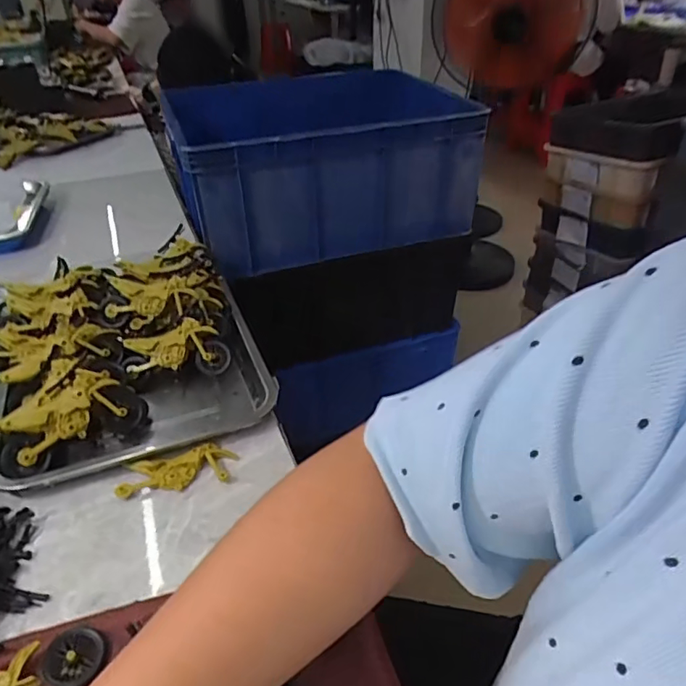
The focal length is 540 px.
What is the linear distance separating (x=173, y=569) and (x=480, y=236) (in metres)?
2.477

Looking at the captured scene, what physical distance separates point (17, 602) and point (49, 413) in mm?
157

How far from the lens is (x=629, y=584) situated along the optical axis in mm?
207

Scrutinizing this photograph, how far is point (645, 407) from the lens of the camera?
0.201 m

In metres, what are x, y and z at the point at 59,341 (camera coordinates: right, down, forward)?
(-0.287, -0.002, 0.548)

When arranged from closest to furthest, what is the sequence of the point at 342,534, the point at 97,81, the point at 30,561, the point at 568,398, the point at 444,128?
the point at 568,398 < the point at 342,534 < the point at 30,561 < the point at 444,128 < the point at 97,81

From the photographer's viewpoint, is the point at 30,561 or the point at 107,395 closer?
the point at 30,561

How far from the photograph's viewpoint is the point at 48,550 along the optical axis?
0.423 m

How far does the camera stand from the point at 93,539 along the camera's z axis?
0.431m

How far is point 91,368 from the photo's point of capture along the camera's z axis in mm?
528

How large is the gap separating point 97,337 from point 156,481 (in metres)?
0.205

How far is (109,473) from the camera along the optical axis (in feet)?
1.567

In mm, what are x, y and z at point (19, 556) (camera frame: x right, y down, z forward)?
(-247, 163, 414)

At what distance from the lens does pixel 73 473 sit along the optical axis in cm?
46.3

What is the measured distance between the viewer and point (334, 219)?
100.4 cm

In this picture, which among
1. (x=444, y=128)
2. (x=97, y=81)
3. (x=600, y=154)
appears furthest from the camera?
(x=97, y=81)

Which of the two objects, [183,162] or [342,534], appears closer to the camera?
[342,534]

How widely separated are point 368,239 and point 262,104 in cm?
41.1

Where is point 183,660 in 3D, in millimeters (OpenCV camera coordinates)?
(-64, 129, 219)

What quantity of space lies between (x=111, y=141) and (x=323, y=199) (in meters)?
0.761

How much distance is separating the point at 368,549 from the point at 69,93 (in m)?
2.063

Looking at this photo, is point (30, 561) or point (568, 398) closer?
point (568, 398)

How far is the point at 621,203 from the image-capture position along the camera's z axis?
149.0cm
